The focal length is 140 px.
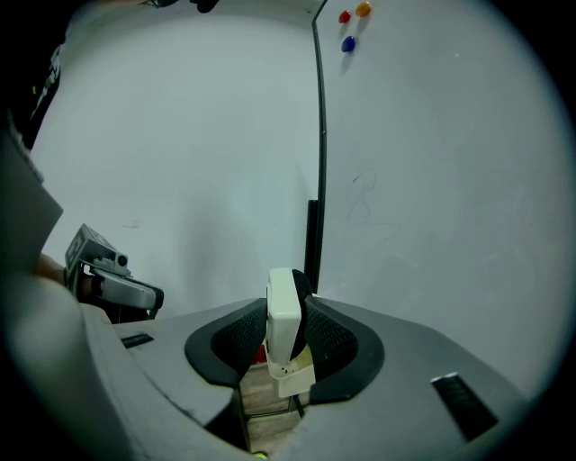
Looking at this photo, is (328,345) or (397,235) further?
(397,235)

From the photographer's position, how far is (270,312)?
9.4cm

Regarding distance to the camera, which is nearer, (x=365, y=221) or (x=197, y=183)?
(x=365, y=221)

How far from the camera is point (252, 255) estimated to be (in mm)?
658

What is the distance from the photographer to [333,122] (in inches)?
6.55

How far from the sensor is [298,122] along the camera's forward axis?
62.8cm

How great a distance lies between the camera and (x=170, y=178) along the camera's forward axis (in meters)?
0.476

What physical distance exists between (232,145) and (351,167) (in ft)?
2.013

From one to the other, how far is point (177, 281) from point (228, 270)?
27.4 centimetres

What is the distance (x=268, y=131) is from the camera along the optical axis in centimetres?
59.0

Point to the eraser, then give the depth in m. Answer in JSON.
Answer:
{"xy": [281, 311], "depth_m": 0.094}

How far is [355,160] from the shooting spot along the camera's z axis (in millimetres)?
136

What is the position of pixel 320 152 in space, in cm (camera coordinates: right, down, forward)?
(5.4, -12.9, 20.6)

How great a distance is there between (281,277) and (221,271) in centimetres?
61.8

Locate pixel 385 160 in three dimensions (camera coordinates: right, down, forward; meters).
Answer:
(0.086, -0.061, 0.098)

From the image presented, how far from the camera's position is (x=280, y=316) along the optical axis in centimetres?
9.2

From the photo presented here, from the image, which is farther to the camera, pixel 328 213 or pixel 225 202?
pixel 225 202

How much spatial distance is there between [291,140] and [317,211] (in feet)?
1.968
